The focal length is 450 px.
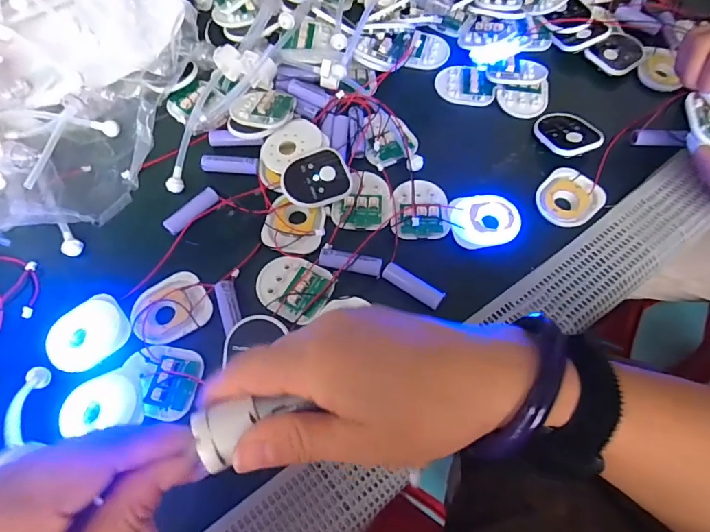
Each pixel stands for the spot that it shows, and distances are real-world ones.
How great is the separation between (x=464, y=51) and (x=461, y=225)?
0.208 m

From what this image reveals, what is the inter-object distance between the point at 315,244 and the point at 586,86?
330 millimetres

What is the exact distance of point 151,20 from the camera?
0.429 m

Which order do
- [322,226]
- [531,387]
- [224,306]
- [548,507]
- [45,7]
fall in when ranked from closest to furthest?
[531,387] < [548,507] < [224,306] < [322,226] < [45,7]

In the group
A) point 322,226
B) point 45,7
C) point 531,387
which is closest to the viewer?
point 531,387

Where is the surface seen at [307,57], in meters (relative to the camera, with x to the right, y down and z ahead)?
(-0.044, -0.197, 0.427)

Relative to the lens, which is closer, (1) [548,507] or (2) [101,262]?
(1) [548,507]

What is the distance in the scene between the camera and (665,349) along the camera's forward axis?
122.6 cm

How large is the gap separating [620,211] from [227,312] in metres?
0.335

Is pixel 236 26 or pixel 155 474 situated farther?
pixel 236 26

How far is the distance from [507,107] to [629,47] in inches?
5.87

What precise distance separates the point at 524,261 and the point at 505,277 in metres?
0.022

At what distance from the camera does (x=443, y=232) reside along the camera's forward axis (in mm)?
376

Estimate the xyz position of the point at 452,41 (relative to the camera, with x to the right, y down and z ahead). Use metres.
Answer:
(0.102, -0.234, 0.472)

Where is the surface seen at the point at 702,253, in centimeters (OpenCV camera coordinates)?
(44.6, -1.6, 58.2)

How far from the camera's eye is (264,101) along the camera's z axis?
1.352 feet

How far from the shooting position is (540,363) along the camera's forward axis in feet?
0.608

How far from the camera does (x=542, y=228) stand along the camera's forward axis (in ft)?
1.241

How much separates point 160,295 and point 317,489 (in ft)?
0.603

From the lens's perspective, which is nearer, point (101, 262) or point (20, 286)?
point (20, 286)

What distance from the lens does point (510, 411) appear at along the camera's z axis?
182 millimetres

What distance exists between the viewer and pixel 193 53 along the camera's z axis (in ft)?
1.403

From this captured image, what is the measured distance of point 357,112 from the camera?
0.414m
